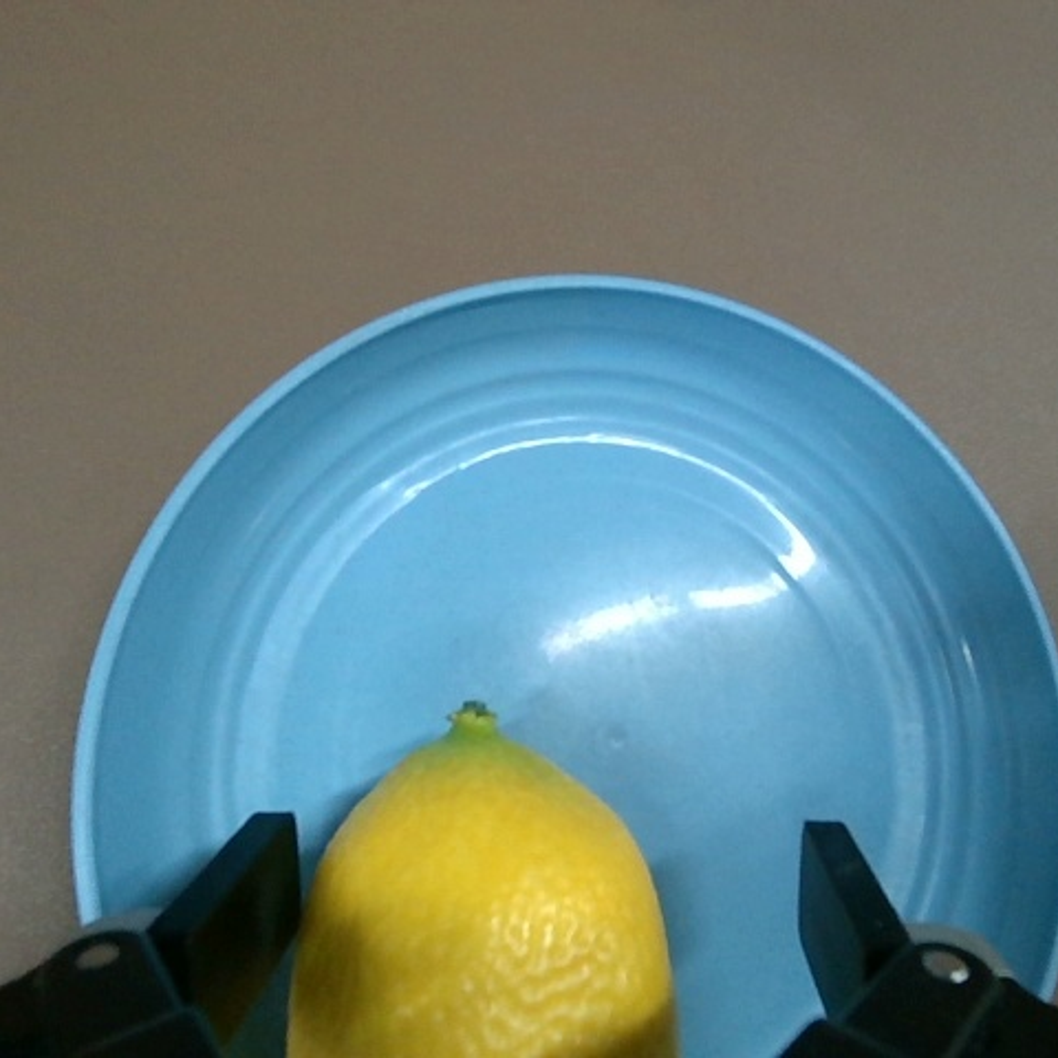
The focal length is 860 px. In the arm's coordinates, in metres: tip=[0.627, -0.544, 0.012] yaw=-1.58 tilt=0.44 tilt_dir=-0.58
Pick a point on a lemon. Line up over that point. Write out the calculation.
Lemon: pixel (486, 911)
Where the gripper would land: (550, 861)
Error right in the picture ≈ -0.017 m
Error up in the picture ≈ -0.003 m
Picture right, in the arm's axes = (cos(yaw), sin(yaw)) = (cos(-1.58), sin(-1.58)) = (-0.009, -1.000)
Picture up, in the arm's axes = (-sin(yaw), cos(yaw)) = (1.000, -0.009)
Move = error right × picture right + error up × picture up = -0.017 × (-0.009, -1.000) + (-0.003) × (1.000, -0.009) = (-0.003, 0.017) m
New position = tip + move = (0.627, -0.544) + (-0.003, 0.017) = (0.624, -0.527) m
Length of the move = √((-0.003)² + 0.017²) = 0.017 m
Lined up to begin with (within 0.02 m)? 0.017 < 0.02, so yes
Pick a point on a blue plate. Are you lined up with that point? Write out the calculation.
Blue plate: pixel (774, 488)
Where the gripper would land: (550, 861)
Error right in the picture ≈ 0.054 m
Error up in the picture ≈ 0.080 m
Picture right, in the arm's axes = (cos(yaw), sin(yaw)) = (cos(-1.58), sin(-1.58)) = (-0.009, -1.000)
Picture up, in the arm's axes = (-sin(yaw), cos(yaw)) = (1.000, -0.009)
Move = error right × picture right + error up × picture up = 0.054 × (-0.009, -1.000) + 0.080 × (1.000, -0.009) = (0.080, -0.055) m
New position = tip + move = (0.627, -0.544) + (0.080, -0.055) = (0.707, -0.599) m
Length of the move = √(0.080² + (-0.055)²) = 0.097 m
Lined up (within 0.02 m)? 0.097 ≥ 0.02, so no
